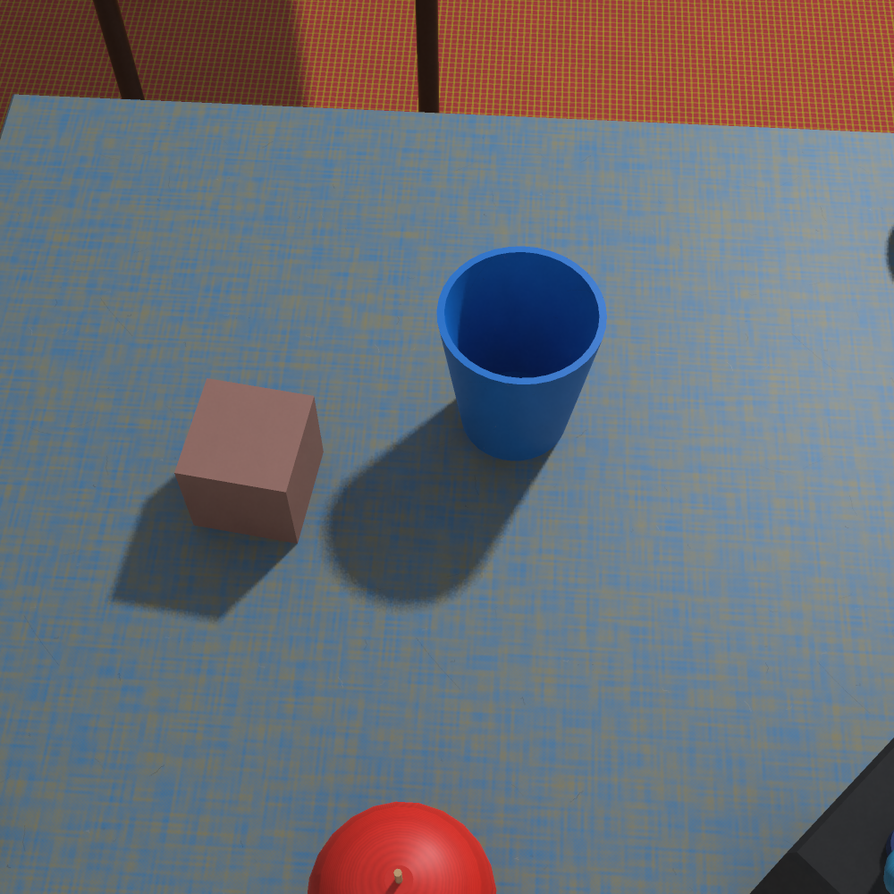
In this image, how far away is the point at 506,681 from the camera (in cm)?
52.8

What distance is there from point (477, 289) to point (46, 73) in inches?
62.17

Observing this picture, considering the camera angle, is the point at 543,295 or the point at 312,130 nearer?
the point at 543,295

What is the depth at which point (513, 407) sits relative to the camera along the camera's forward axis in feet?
1.731

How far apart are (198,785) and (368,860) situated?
0.100 metres

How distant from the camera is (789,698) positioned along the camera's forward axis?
524 millimetres

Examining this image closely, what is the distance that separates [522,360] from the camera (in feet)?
1.941

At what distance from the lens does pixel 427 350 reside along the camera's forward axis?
23.96 inches

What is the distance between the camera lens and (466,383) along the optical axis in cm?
52.7

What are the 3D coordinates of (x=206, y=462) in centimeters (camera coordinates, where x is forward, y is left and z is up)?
(52.7, 9.6, -0.6)

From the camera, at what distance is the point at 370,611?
0.544 meters

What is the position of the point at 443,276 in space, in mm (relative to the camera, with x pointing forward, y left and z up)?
(630, 1, 81)

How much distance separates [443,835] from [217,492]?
168 mm

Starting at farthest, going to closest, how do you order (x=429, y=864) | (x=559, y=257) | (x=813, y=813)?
(x=559, y=257), (x=813, y=813), (x=429, y=864)

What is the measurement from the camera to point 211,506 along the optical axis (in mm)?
544

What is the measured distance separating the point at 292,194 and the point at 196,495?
188mm

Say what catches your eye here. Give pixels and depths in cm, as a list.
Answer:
- block (250,460): 52.7 cm

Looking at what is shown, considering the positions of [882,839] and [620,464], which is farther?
[620,464]
